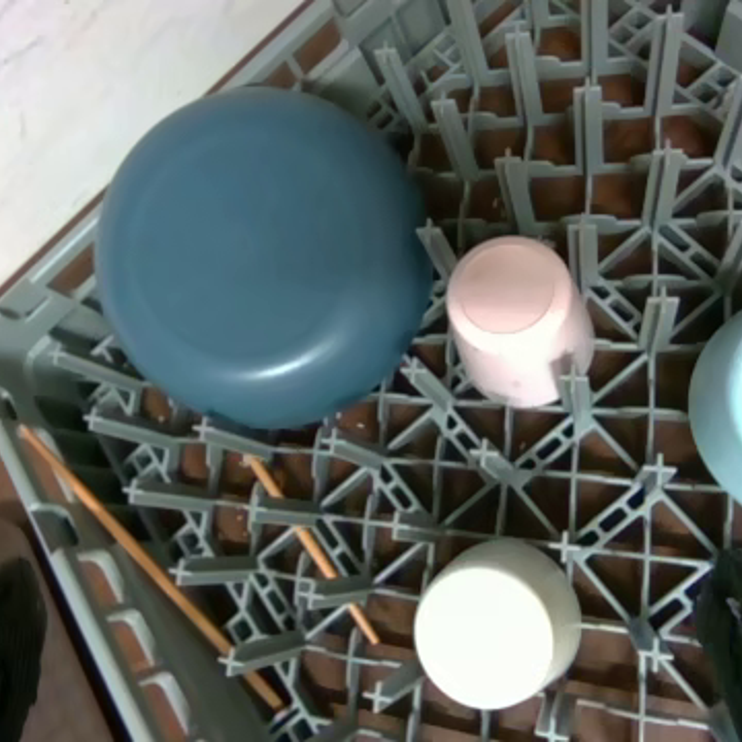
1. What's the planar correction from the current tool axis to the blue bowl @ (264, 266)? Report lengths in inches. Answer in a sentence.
The in-plane displacement from the gripper axis to the blue bowl @ (264, 266) amounts to 2.1 inches left and 1.0 inches down.
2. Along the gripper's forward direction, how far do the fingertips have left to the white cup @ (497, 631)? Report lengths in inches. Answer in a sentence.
The axial distance from the jaws to the white cup @ (497, 631) is 5.2 inches.
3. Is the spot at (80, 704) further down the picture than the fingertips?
Yes.
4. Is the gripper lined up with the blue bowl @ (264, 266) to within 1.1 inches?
No.
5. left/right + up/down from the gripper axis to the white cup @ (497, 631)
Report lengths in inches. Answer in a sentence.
The sideways and vertical offset from the gripper's axis to the white cup @ (497, 631) is 2.2 inches right and 5.5 inches down.
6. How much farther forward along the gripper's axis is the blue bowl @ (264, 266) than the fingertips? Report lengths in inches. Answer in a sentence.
Only counting the approach direction, the blue bowl @ (264, 266) is forward of the fingertip plane by 10.6 inches.
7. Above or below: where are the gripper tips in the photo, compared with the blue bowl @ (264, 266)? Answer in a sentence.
In the photo, the gripper tips are below the blue bowl @ (264, 266).
